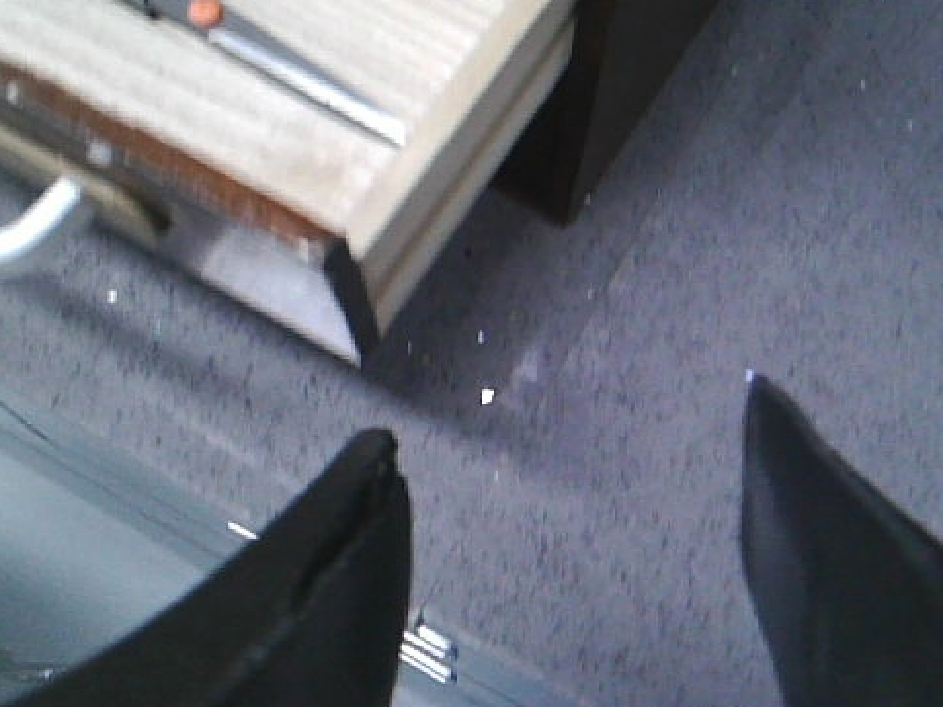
Would an arrow drawn from the gripper pointing toward the white handle seen at (6,250) aim to the right or left?
left
Which way should the white handle seen at (6,250) slide to get closer to the centre of the photo, right or left?
right
